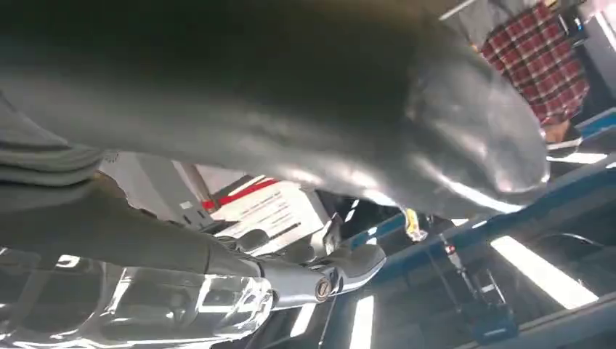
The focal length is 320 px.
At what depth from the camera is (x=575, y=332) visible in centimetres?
183.0

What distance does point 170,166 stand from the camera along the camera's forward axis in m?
1.48

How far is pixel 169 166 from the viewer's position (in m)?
1.48

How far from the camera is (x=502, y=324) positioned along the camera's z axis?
179.1 cm
